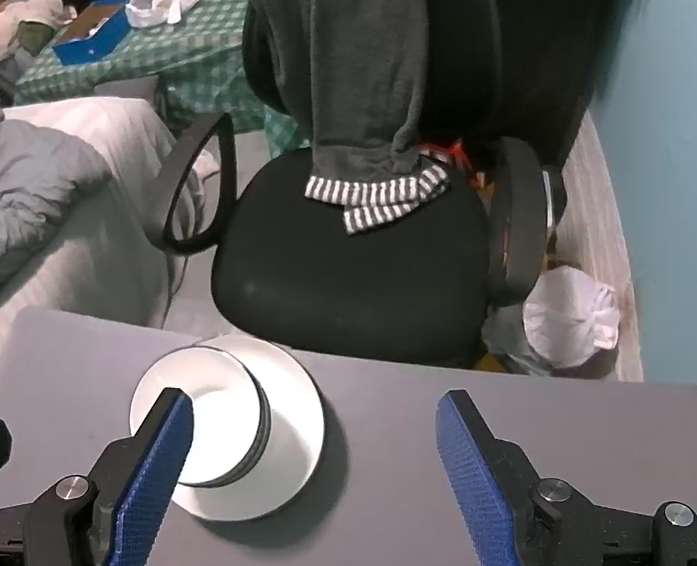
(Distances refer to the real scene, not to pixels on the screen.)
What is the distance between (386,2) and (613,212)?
0.605 metres

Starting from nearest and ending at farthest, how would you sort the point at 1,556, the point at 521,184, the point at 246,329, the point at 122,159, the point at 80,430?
the point at 1,556 → the point at 80,430 → the point at 521,184 → the point at 246,329 → the point at 122,159

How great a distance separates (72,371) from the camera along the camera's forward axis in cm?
45.7

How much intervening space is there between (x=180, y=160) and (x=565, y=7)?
2.565ft

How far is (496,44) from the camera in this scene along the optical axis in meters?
0.581

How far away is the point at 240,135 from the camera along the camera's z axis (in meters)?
1.550

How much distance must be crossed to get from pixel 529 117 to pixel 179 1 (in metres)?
1.236

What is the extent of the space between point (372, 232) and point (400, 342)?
0.635 feet

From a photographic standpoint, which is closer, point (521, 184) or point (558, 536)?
point (558, 536)

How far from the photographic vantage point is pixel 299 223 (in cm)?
78.5

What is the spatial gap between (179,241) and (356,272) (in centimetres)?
28.4

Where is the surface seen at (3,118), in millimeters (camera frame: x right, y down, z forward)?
(-1028, -502, 1034)

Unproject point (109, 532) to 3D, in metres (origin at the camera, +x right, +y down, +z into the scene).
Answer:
(-0.043, 0.046, 0.067)

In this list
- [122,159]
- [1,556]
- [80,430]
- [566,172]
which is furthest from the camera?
[566,172]

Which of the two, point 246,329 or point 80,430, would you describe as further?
point 246,329

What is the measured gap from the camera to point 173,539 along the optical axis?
1.222 feet

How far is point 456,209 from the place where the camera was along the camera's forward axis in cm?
77.2

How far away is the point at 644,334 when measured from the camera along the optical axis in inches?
26.86

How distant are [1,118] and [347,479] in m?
1.398

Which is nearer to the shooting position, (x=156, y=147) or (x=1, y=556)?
(x=1, y=556)

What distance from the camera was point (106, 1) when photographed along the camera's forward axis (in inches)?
52.81

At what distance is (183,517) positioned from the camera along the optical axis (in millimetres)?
383

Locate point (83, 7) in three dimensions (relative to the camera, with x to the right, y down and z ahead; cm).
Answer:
(-127.6, -136.9, 168.5)
